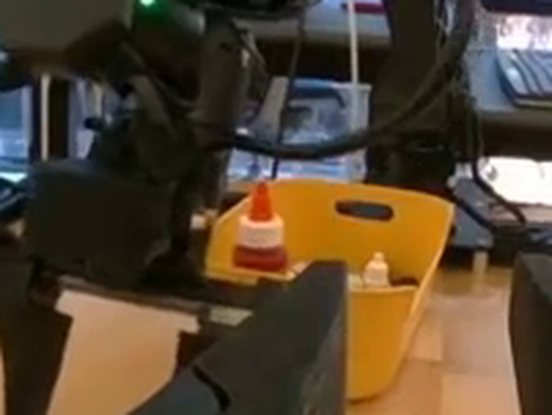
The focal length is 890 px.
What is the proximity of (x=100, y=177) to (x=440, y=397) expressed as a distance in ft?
0.899

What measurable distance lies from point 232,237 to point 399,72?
0.213 metres

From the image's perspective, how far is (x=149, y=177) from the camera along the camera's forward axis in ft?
1.199

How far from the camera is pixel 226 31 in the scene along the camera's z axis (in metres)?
0.375

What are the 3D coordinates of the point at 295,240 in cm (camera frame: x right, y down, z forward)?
(1.7, 2.5, 70.9)

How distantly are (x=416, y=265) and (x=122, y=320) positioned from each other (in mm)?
221

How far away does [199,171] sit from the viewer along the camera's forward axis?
1.228 ft

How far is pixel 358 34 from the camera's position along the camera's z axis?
1.028 metres

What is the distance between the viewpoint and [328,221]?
0.699 meters

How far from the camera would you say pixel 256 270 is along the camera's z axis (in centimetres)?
53.8

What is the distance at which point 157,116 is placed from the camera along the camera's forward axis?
0.363 meters

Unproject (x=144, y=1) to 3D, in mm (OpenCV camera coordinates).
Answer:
(-49, -78, 334)

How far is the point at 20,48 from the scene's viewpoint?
0.342 metres

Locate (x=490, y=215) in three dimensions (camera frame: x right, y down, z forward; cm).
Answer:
(19.2, 0.7, 78.8)

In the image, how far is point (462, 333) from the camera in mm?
625
